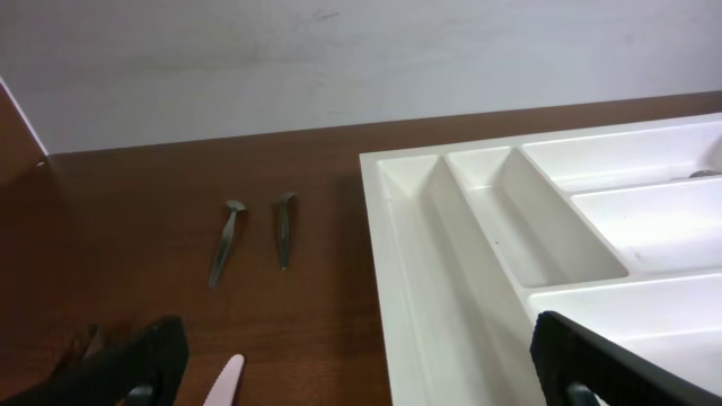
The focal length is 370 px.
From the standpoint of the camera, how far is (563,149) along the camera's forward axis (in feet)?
1.333

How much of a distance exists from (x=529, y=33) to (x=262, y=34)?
0.396 meters

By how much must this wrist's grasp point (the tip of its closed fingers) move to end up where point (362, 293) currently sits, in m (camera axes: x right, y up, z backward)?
(0.001, -0.044, -0.223)

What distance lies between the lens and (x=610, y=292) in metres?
0.242

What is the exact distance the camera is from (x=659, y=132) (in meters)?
0.404

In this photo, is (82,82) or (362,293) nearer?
(362,293)

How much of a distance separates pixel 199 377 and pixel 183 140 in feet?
1.504

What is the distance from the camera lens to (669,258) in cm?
31.7

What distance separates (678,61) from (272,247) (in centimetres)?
67.7

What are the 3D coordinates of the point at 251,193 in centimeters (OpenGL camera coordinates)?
(-14.3, 1.3, -46.7)

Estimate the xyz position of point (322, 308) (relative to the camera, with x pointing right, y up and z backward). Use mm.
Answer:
(-35, -88, -310)

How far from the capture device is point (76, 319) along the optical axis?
32.2 cm

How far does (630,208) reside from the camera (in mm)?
337

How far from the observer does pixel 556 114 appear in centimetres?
57.2

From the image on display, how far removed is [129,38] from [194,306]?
1.428 ft

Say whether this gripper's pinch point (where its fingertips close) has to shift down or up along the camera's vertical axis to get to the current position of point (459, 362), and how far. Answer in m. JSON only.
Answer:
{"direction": "down", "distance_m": 0.081}

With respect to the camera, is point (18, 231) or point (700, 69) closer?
point (18, 231)

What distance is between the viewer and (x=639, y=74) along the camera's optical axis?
22.89 inches

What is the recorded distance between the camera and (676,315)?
0.841 feet

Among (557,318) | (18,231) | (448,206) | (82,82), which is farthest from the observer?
(82,82)

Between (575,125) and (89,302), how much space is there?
0.639 metres

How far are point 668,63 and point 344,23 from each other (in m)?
0.513

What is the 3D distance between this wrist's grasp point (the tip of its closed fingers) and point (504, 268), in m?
0.199

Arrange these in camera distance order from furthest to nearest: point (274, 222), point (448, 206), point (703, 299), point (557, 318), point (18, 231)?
point (18, 231) > point (274, 222) > point (448, 206) > point (703, 299) > point (557, 318)

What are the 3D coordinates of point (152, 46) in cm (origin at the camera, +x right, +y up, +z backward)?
(-31.0, 23.2, -53.6)

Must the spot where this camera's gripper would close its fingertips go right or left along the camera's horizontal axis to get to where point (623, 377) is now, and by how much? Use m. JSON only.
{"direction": "right", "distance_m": 0.047}
